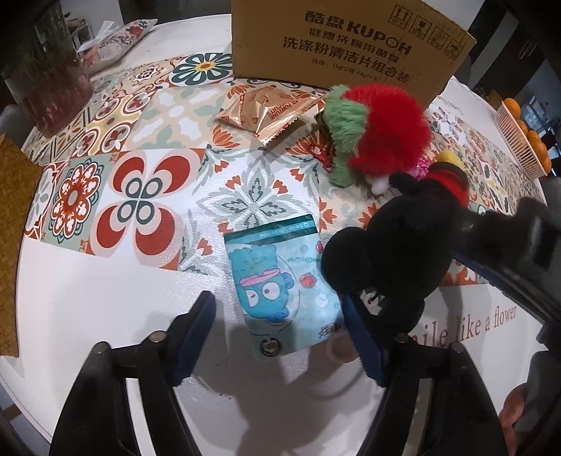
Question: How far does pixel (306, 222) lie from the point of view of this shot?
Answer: about 11.8 cm

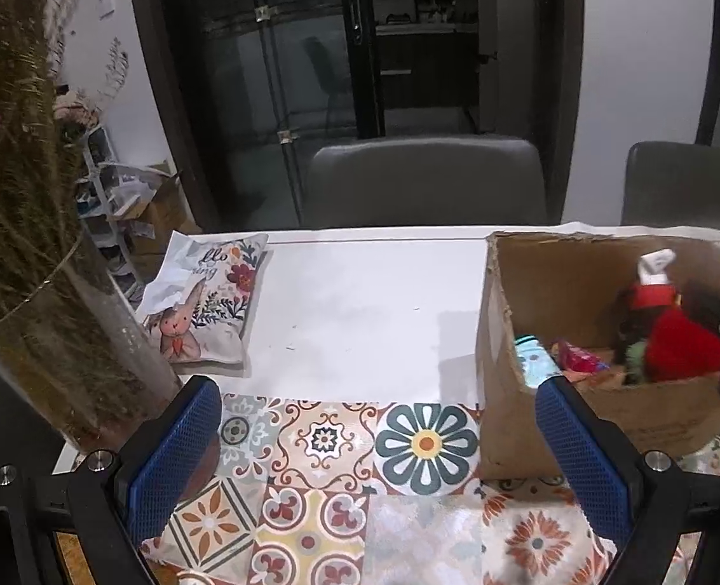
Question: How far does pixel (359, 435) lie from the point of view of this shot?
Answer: about 34.7 cm

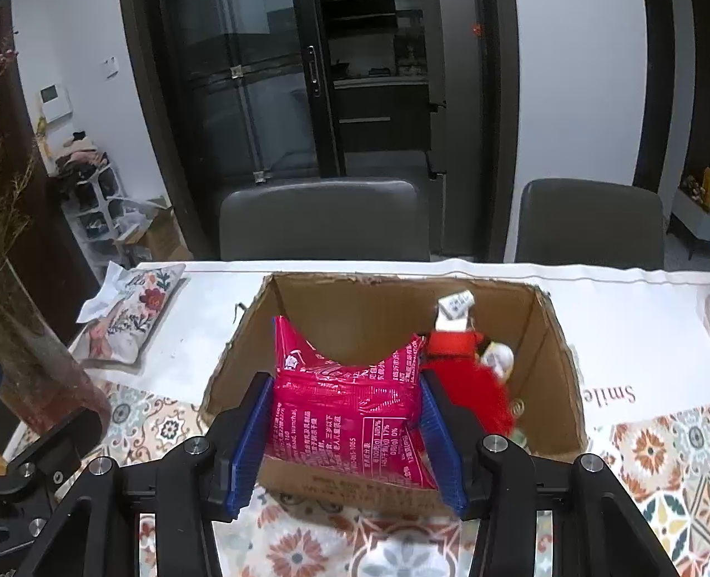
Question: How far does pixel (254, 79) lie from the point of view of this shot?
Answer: about 119.8 cm

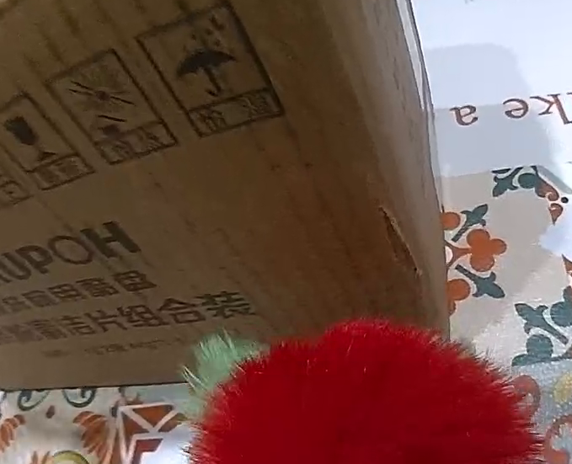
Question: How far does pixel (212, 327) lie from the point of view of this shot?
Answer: about 15.4 cm

